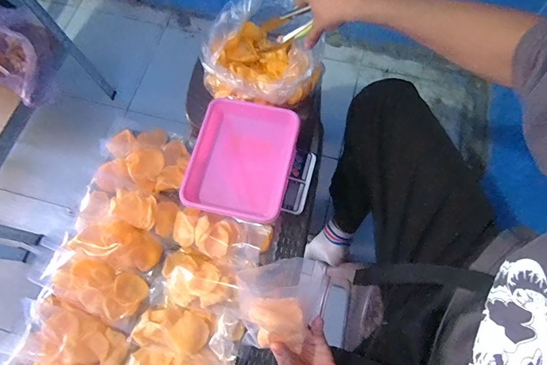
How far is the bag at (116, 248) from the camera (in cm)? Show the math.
Endpoints: (82, 229), (160, 260)
Physical span ~ 14.5 cm
Apparent span = sqrt((160 - 82)**2 + (260 - 229)**2) = 84 px
Focal length ~ 330 px
Depth = focal length * physical span / apparent span = 330 * 14.5 / 84 = 57.0 cm
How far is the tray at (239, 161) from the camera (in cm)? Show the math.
Endpoints: (253, 102), (225, 216)
Physical span ~ 21.9 cm
Apparent span = sqrt((253 - 225)**2 + (216 - 102)**2) = 117 px
Depth = focal length * physical span / apparent span = 330 * 21.9 / 117 = 61.8 cm
